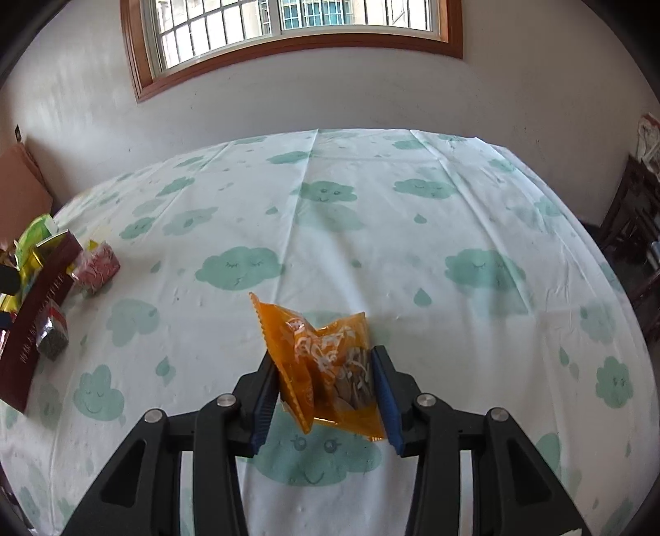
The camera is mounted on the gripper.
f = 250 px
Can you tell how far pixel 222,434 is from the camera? It's roughly 6.1 cm from the lens.
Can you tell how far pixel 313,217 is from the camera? It's roughly 21.7 cm from the lens.
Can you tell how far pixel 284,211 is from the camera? It's roughly 22.7 cm from the lens.
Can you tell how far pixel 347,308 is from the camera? It's roughly 15.3 cm from the lens.
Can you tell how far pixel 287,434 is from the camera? It's roughly 10.6 cm from the lens.
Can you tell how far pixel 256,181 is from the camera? It's roughly 27.9 cm from the lens.
